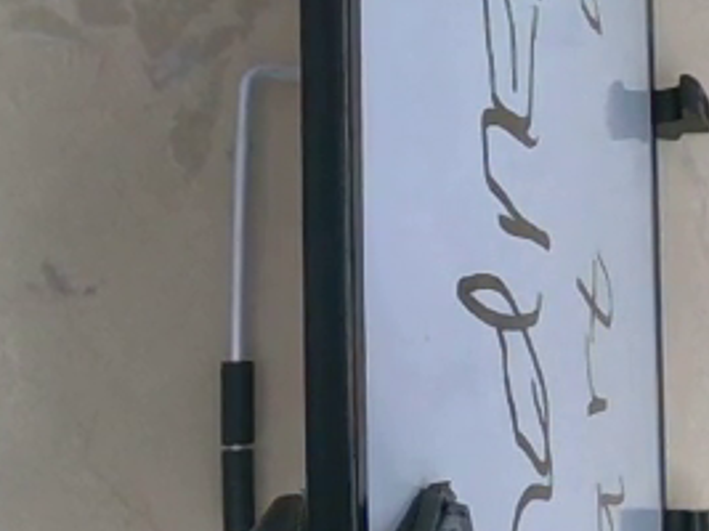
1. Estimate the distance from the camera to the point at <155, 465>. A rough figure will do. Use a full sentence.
The point at <155, 465> appears at a camera distance of 36 centimetres.
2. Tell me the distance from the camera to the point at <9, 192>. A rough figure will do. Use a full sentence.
The point at <9, 192> lies at roughly 35 centimetres from the camera.
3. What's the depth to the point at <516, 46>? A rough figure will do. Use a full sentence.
The estimated depth of the point at <516, 46> from the camera is 20 centimetres.
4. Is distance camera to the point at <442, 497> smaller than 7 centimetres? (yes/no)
no
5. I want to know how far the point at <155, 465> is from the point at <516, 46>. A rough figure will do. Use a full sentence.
Between the point at <155, 465> and the point at <516, 46>, the distance is 21 centimetres.
